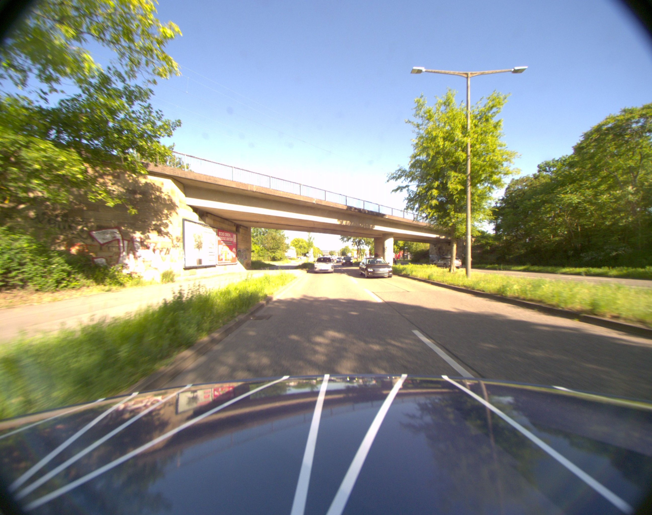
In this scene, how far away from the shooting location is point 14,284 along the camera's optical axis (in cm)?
652

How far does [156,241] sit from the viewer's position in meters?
11.4

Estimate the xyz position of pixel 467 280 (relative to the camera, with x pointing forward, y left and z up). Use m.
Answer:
(12.62, -7.71, -1.10)

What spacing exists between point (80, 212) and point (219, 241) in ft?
25.3

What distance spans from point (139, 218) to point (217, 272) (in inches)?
261

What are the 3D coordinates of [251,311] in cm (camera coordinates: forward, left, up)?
(667, 219, -148)

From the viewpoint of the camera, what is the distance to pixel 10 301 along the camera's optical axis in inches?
250

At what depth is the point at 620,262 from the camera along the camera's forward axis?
69.3 ft

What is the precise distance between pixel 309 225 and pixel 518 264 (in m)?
30.4

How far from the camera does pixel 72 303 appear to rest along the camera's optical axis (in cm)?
728

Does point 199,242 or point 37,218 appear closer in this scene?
point 37,218

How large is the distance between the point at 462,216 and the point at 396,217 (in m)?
11.3

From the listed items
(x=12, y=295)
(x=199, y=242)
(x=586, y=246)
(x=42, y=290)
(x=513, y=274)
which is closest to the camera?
(x=12, y=295)

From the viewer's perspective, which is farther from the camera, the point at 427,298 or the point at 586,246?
the point at 586,246

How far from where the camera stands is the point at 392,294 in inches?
408

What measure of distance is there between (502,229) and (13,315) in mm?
44156

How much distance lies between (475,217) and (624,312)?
35.2 ft

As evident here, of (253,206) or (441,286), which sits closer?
(441,286)

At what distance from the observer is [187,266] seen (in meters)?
13.0

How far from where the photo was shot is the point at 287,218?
57.9 ft

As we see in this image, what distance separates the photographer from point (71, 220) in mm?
9448

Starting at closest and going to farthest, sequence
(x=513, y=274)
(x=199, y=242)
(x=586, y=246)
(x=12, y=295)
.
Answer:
(x=12, y=295) < (x=199, y=242) < (x=513, y=274) < (x=586, y=246)

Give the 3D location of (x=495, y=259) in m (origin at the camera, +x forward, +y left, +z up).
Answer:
(35.44, -26.04, 0.05)
